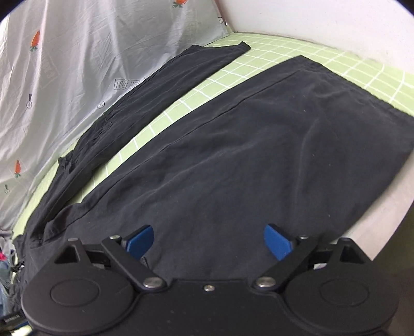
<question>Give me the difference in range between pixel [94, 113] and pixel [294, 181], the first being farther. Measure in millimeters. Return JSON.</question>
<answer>{"estimate_mm": 367}</answer>
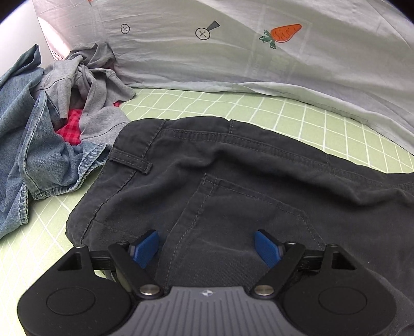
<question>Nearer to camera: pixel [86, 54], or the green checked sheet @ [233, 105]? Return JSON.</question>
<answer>{"estimate": "green checked sheet @ [233, 105]"}</answer>
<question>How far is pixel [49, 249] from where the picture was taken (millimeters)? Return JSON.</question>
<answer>{"estimate_mm": 183}</answer>
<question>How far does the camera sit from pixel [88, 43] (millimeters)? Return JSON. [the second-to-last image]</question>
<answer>{"estimate_mm": 379}</answer>
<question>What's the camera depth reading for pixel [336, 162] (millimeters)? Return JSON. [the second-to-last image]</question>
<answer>{"estimate_mm": 154}</answer>
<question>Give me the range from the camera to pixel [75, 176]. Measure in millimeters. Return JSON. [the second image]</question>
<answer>{"estimate_mm": 225}</answer>
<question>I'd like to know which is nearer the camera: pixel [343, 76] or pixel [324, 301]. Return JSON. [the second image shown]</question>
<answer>{"estimate": "pixel [324, 301]"}</answer>
